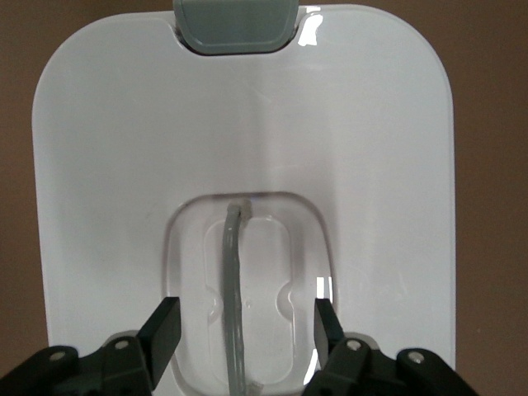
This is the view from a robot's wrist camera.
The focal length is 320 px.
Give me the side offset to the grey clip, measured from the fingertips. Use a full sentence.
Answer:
The lateral move that lines the hand up with the grey clip is 1.7 cm left.
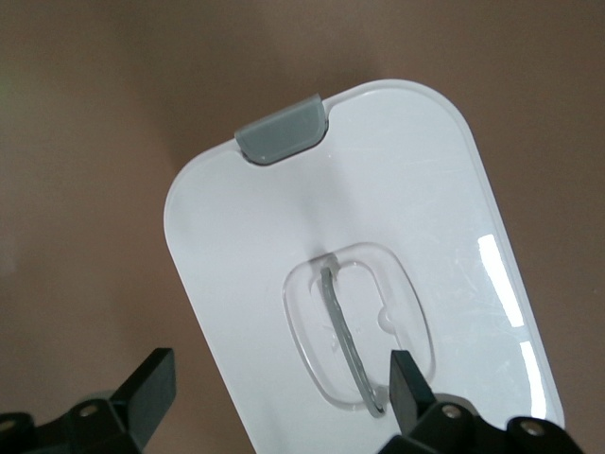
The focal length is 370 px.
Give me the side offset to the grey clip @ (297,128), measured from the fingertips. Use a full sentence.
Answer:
The lateral move that lines the hand up with the grey clip @ (297,128) is 0.5 cm right.
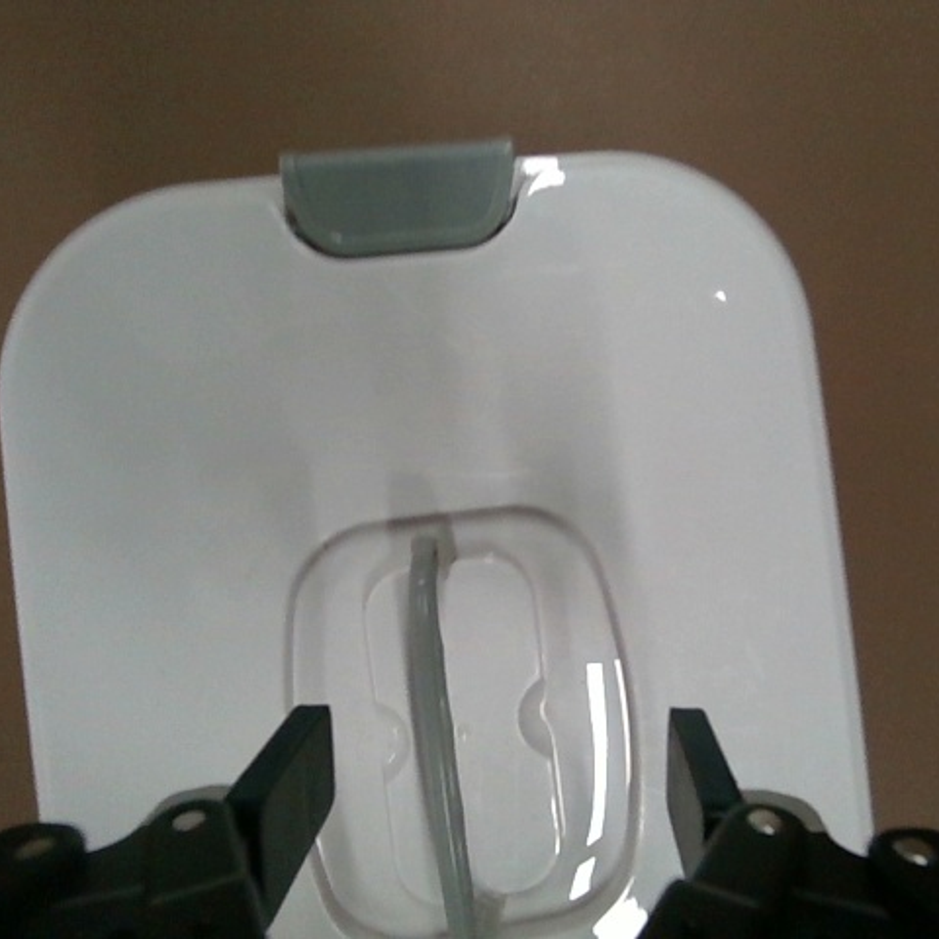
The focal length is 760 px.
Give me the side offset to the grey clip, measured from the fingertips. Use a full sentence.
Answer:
The lateral move that lines the hand up with the grey clip is 3.2 cm left.
